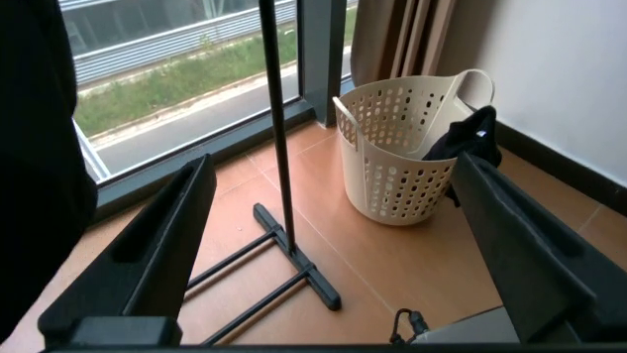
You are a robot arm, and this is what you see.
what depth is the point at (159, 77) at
About 106.7 cm from the camera.
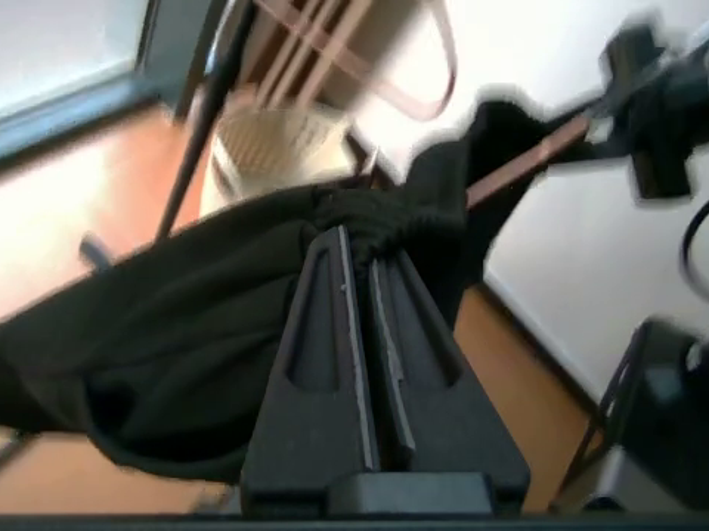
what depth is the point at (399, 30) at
About 143.7 cm from the camera.
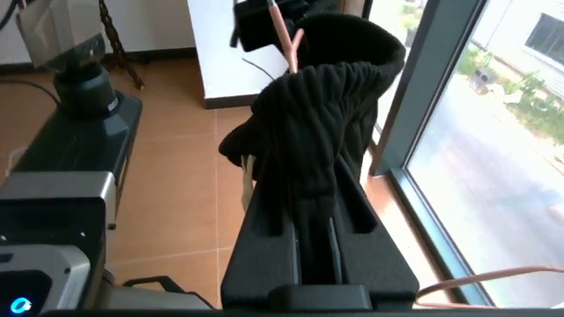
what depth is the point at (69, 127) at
About 50.1 cm from the camera.
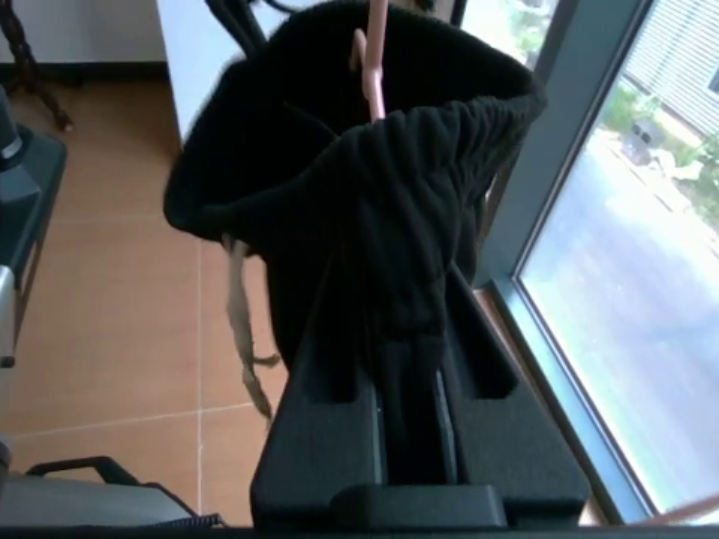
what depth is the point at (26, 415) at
About 121.4 cm from the camera.
